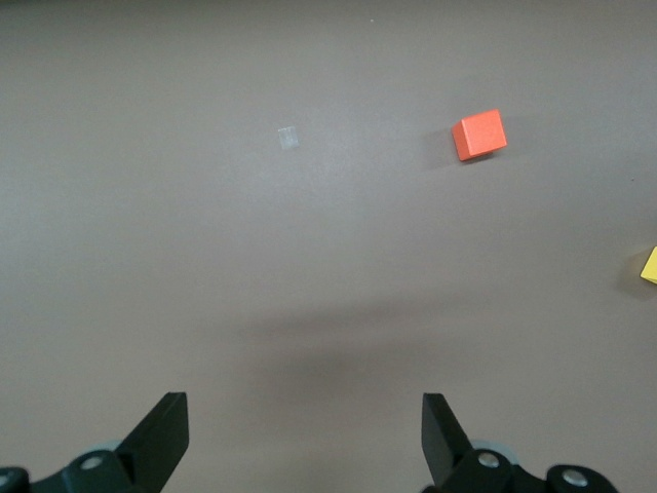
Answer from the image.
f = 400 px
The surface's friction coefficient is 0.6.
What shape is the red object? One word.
Cube
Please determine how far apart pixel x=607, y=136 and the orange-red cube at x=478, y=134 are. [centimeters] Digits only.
20.0
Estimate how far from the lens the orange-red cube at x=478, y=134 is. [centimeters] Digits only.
51.0
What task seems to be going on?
Possibly picking up blocks
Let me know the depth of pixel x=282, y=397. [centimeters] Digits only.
58.9
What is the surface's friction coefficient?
The surface's friction coefficient is 0.6.
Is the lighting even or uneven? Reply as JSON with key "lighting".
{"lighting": "uneven"}
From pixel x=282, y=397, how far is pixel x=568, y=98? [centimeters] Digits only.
59.0
